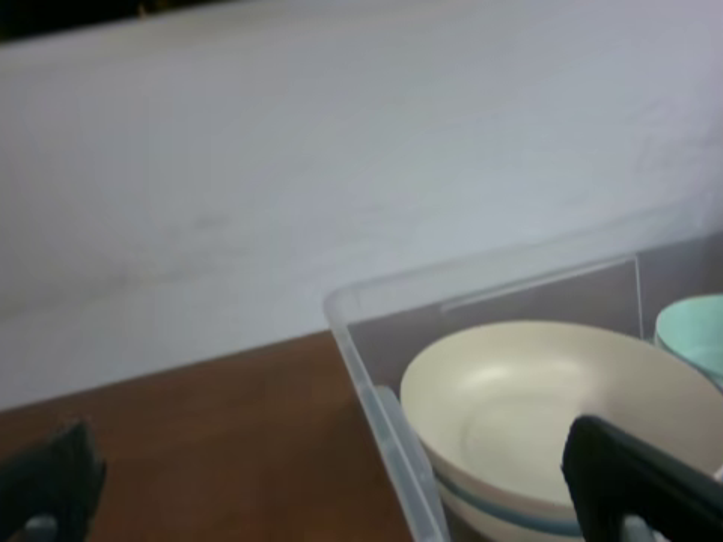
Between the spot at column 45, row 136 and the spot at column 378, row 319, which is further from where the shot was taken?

the spot at column 45, row 136

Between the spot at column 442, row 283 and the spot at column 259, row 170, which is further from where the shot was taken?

the spot at column 259, row 170

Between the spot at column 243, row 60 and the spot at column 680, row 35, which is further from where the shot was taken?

the spot at column 680, row 35

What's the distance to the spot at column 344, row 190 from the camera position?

572 mm

